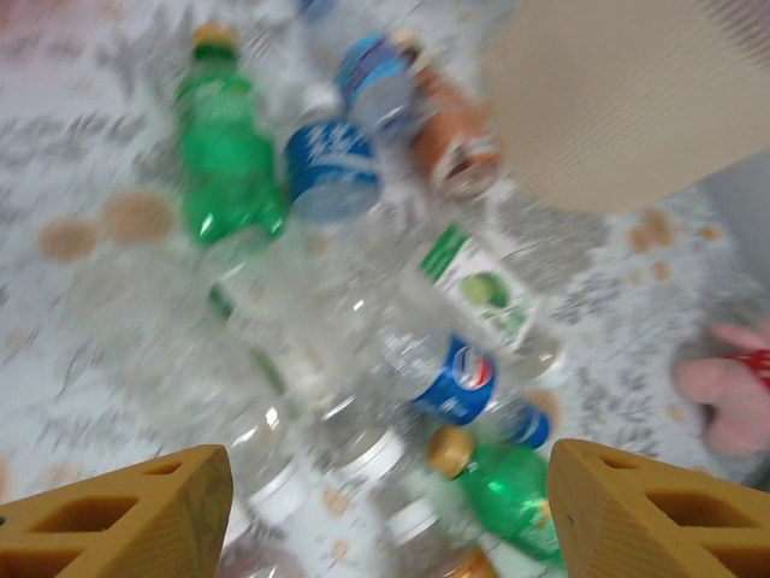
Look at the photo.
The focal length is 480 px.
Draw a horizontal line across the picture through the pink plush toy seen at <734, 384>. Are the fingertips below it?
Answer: yes
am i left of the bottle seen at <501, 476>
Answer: yes
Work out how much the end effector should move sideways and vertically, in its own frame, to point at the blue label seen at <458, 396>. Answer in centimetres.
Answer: right: 4.5 centimetres / down: 11.3 centimetres
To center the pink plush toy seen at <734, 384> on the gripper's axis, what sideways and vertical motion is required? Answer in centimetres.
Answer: right: 30.4 centimetres / down: 17.8 centimetres
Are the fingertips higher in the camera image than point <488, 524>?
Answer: yes
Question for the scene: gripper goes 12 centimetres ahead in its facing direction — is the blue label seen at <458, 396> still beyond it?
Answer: yes
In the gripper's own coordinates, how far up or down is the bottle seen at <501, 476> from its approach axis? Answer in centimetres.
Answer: down: 15.9 centimetres
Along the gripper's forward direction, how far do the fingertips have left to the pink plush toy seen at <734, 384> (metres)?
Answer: 0.268 metres
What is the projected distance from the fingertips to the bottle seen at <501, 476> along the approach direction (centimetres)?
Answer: 14.7 centimetres
